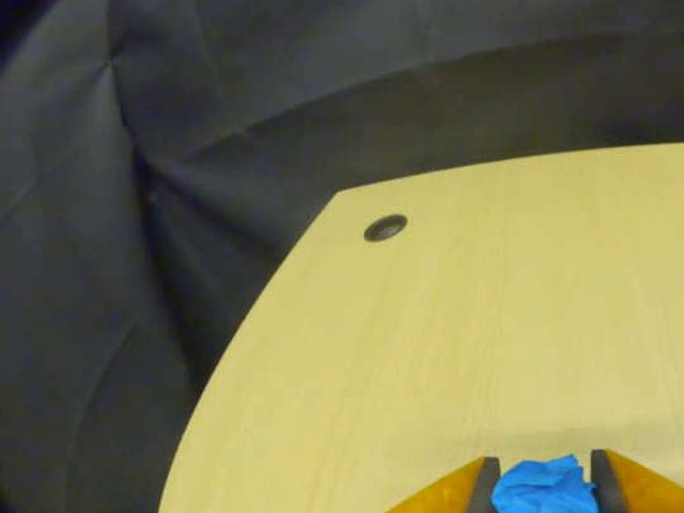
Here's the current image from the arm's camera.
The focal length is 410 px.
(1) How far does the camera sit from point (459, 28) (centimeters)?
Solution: 46.5 cm
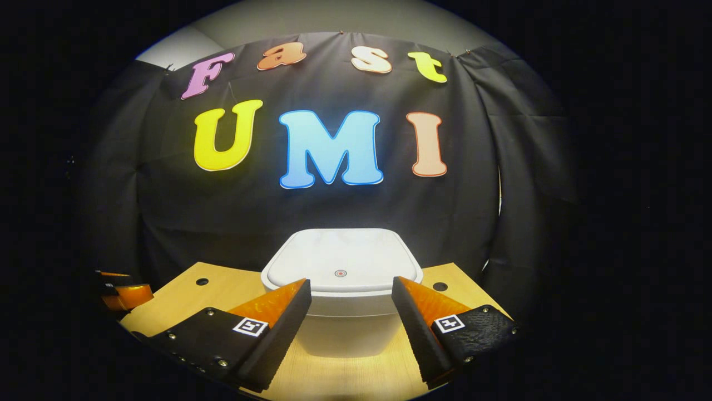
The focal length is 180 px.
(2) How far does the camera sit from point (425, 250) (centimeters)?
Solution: 68.3 cm
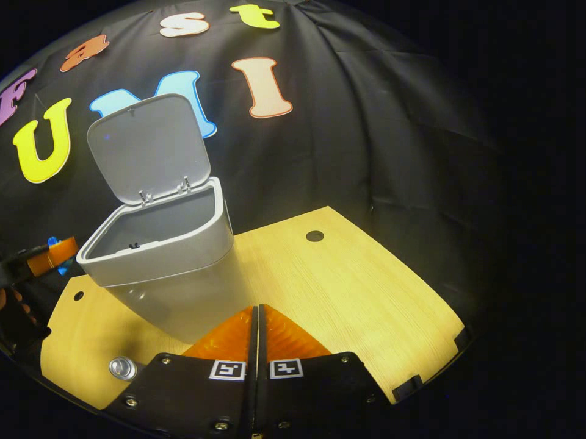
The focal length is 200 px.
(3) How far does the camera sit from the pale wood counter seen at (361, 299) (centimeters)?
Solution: 37.5 cm
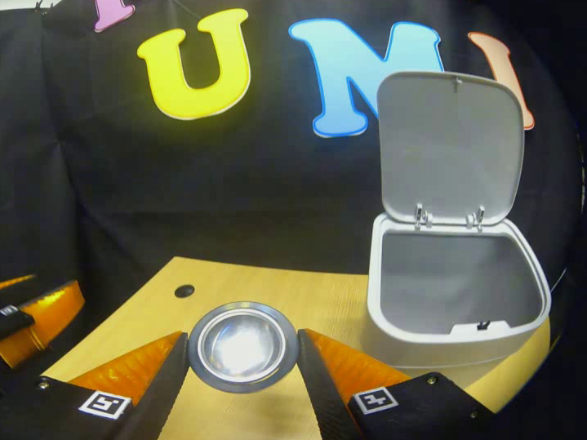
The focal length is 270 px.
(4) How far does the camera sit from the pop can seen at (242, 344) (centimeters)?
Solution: 11.8 cm
